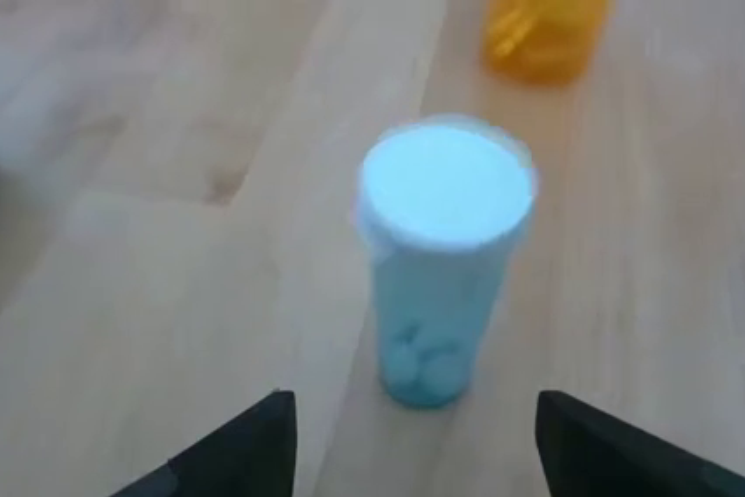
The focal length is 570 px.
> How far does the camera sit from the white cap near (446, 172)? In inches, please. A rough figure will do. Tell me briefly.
Around 3 inches.
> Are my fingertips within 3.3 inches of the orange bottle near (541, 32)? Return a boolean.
false
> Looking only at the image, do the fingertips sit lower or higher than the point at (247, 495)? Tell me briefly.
In the image, the fingertips appear higher than the point at (247, 495).
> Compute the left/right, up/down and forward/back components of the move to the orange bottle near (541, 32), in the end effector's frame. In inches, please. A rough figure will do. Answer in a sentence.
In the end effector's own frame, reaching the orange bottle near (541, 32) takes a move of 2 inches to the right, 3 inches up and 4 inches forward.
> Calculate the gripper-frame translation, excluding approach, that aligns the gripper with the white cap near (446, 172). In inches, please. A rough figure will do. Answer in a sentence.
That's 0 inches to the right and 2 inches up.
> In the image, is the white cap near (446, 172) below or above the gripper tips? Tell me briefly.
The white cap near (446, 172) appears above the gripper tips in the image.
